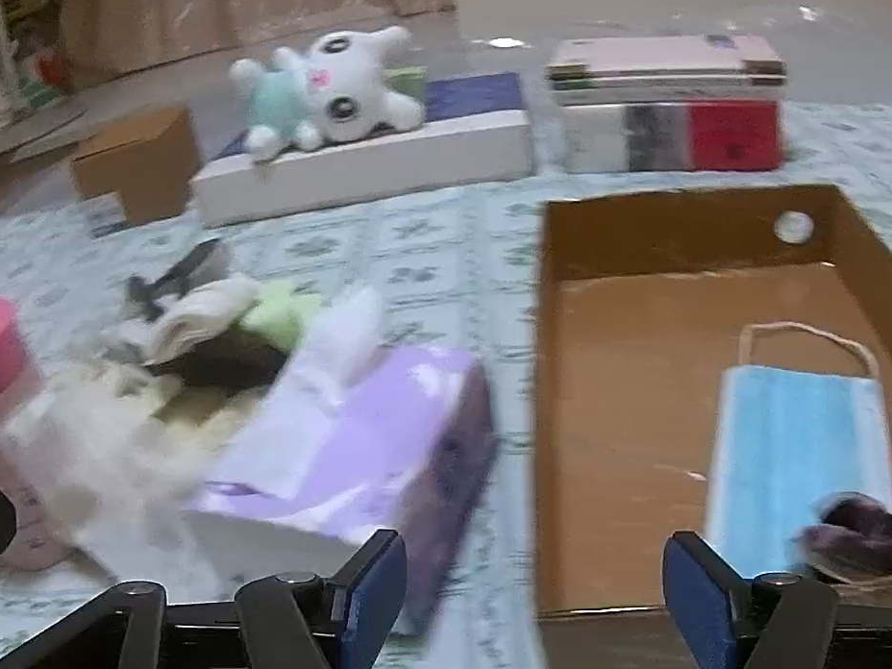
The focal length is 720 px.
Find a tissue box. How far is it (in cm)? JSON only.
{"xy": [405, 453], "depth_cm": 29.2}
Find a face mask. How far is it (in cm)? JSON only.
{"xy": [801, 439], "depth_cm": 35.9}
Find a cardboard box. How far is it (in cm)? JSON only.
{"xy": [651, 284], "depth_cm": 50.4}
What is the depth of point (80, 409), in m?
0.324
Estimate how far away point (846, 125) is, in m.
0.778
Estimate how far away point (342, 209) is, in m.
0.687
